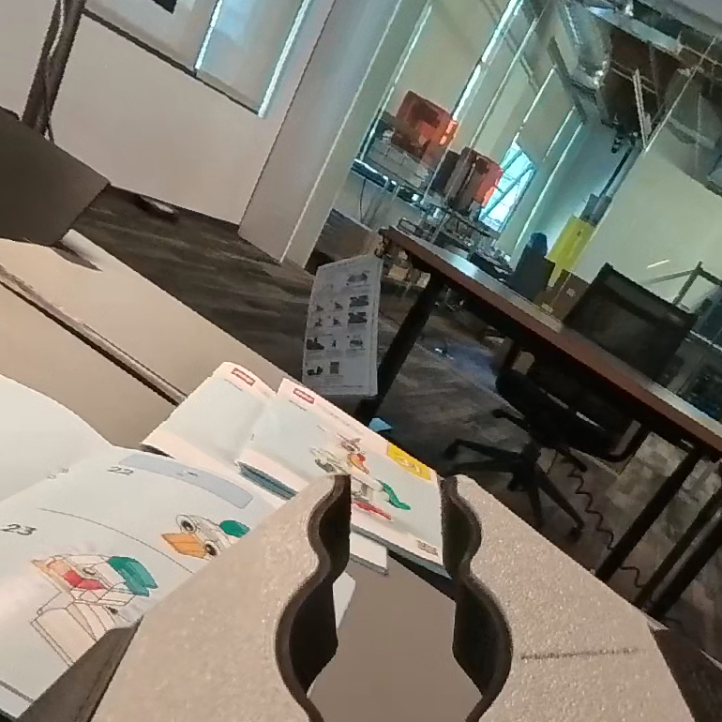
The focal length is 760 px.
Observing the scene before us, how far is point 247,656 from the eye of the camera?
0.280 feet

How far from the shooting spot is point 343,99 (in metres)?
5.544

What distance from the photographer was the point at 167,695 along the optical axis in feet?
0.261

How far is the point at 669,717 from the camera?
73 millimetres

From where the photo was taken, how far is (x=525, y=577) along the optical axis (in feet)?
0.326

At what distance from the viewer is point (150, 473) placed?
31.4 cm
